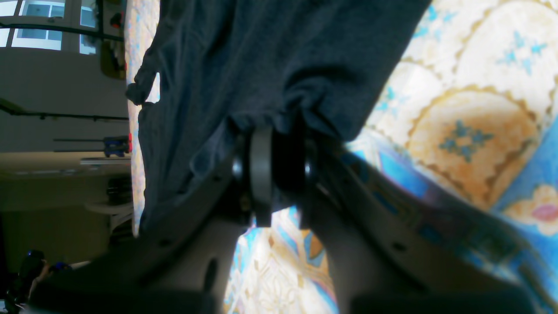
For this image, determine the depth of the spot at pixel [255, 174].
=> Roughly 3.4 in.
